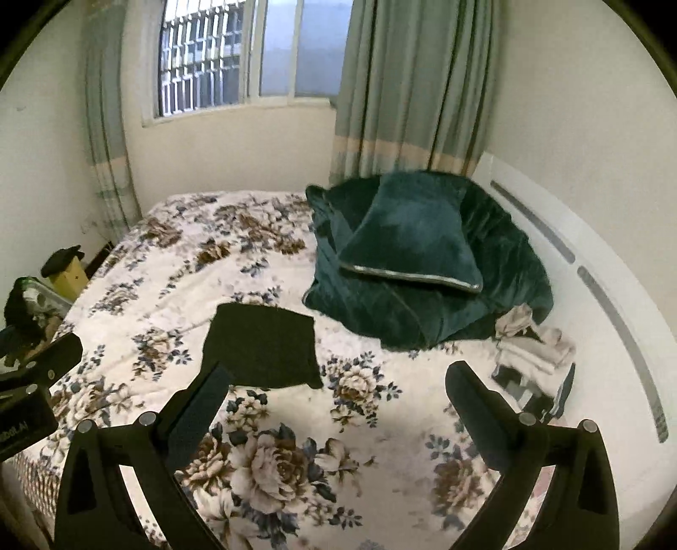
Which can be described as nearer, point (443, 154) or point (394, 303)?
point (394, 303)

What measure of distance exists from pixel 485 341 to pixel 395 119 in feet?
3.276

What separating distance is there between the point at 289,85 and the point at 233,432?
1384 millimetres

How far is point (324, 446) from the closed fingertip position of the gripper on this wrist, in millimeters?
390

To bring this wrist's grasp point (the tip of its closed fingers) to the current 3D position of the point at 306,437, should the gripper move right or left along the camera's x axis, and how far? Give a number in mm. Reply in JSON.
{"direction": "left", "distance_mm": 60}

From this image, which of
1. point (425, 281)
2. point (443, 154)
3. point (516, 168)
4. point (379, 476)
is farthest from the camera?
point (443, 154)

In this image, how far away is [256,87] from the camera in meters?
0.977

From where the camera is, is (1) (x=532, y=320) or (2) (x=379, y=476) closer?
(2) (x=379, y=476)

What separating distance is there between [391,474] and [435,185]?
2.731 ft

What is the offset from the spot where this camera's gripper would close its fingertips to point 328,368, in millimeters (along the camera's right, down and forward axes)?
(-23, 138, 415)

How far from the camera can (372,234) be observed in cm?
60.8

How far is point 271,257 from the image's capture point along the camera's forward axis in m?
0.782

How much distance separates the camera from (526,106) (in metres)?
0.655

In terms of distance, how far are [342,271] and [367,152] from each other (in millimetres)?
750

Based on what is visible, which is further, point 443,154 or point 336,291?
point 443,154

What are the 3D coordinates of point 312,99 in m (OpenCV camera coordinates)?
(-0.124, -0.912, 1.010)

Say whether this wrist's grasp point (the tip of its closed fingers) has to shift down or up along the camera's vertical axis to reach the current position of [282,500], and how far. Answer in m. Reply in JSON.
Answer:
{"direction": "down", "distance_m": 0.328}

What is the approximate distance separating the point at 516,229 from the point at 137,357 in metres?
1.154

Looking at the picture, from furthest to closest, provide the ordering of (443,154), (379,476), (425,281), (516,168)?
(443,154) > (516,168) > (425,281) > (379,476)

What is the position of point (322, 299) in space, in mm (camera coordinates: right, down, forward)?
(-40, 30, 656)

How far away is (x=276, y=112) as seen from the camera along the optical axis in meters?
1.003

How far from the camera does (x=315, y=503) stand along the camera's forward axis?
331mm

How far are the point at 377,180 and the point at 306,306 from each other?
0.585 m

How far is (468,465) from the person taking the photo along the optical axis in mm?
390

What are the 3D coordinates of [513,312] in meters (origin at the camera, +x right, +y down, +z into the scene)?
(0.473, 0.065, 0.584)

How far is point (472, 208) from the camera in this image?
0.782 m

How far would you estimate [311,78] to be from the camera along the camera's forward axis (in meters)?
0.958
